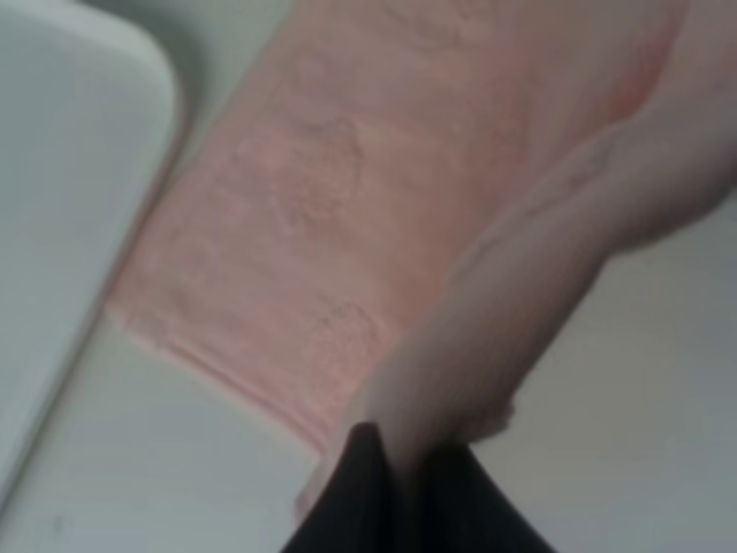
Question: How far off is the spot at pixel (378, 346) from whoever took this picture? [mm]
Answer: 237 millimeters

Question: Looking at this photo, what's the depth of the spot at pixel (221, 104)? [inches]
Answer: 10.3 inches

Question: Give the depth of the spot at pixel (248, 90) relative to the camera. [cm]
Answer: 26.0 centimeters

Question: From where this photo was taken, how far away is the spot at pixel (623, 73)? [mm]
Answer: 235 millimeters

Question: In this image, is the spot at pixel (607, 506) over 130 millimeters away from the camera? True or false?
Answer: True

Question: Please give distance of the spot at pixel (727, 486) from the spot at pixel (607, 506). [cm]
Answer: 3.6 centimeters

